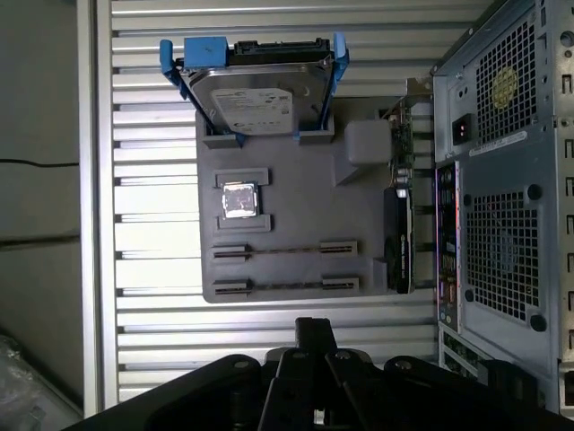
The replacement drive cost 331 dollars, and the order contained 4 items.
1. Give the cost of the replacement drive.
The replacement drive cost 331 dollars.
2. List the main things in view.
A hard drive with blue brackets, a small square chip, memory-like sticks, a card, a grey tray, a ribbed metal table, a computer case and a black gripper.
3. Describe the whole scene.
A grey fixture tray holding computer parts sits on a ribbed metal surface. A hard drive with blue brackets stands at the top of the tray, and a small square chip rests below it. A metal computer case with mesh vents is on the right, and a black gripper reaches in from the bottom.
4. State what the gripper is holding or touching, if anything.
Nothing that can be seen.
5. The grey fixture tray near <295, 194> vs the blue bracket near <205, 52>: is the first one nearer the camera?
No
